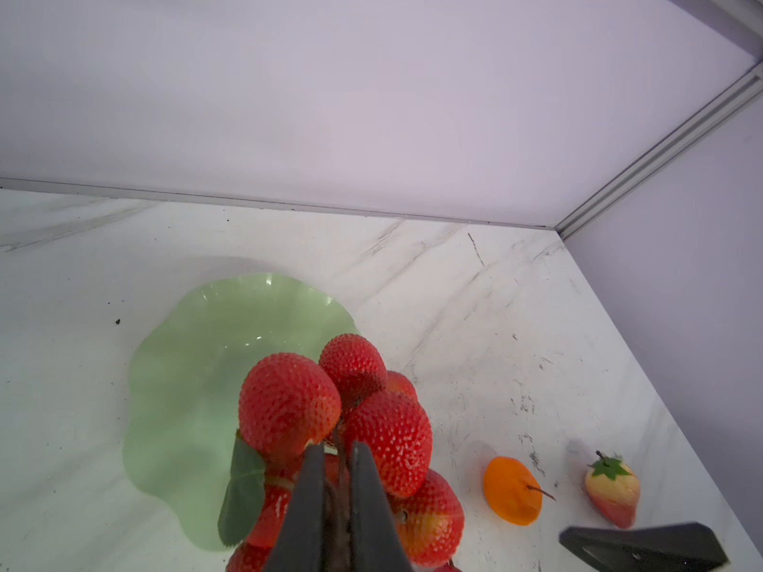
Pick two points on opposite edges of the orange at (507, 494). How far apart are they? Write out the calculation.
True size ≈ 5.8 cm
Opposite edges: (492, 509), (532, 473)
Size in the image = √((532 − 492)² + (509 − 473)²) = 54 px
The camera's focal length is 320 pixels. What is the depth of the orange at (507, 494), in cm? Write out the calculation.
Depth = focal length × true size ÷ size in the image = 320 × 5.8 ÷ 54 = 34.4 cm
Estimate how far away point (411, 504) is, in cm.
13.6
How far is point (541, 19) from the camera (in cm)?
38.0
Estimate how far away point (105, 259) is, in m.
0.363
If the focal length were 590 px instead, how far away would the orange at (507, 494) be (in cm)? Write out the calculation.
Depth = focal length × true size ÷ size in the image = 590 × 5.8 ÷ 54 = 63.4 cm
